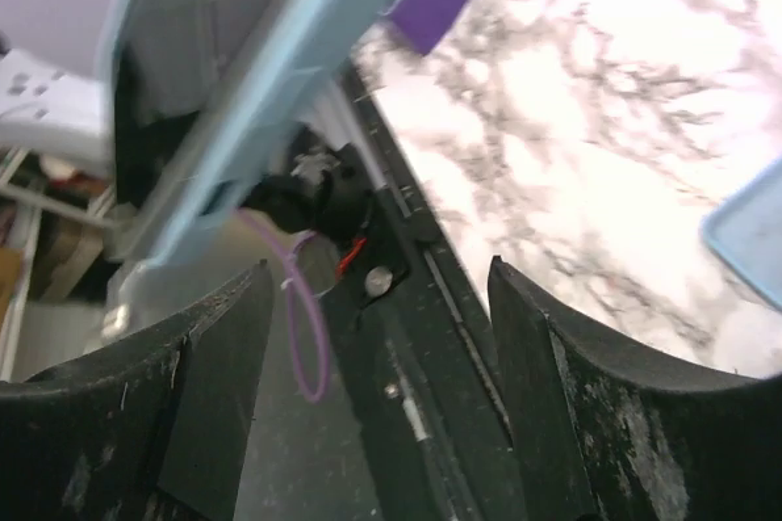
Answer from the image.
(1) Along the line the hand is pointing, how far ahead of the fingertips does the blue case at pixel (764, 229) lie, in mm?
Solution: about 102 mm
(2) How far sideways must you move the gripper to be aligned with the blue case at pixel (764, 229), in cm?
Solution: right: 22.0 cm
